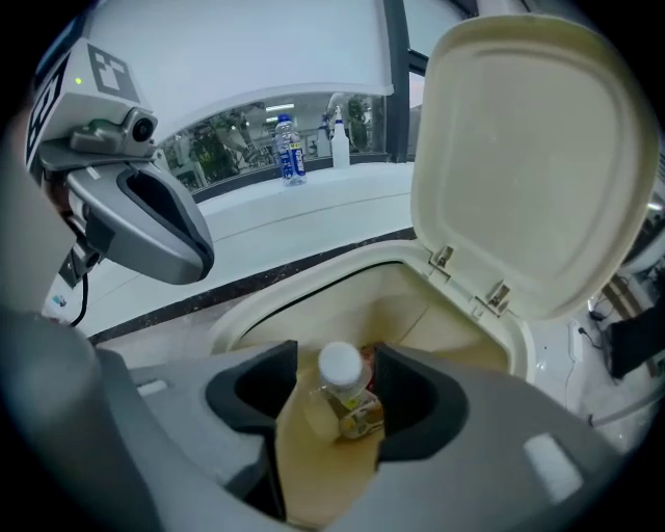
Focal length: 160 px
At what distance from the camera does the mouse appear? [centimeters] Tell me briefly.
This photo doesn't show any mouse.

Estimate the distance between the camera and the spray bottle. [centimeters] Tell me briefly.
I'd estimate 59.3 cm.

